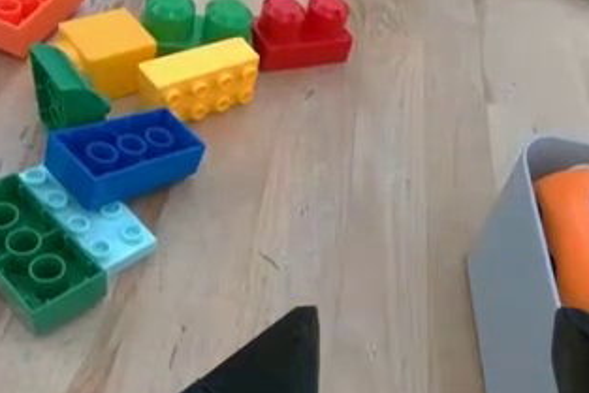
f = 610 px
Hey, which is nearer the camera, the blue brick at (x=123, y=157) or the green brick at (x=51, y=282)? The green brick.
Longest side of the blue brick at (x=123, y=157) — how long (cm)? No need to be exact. 7 centimeters.
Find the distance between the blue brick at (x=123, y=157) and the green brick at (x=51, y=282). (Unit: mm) 69 millimeters.
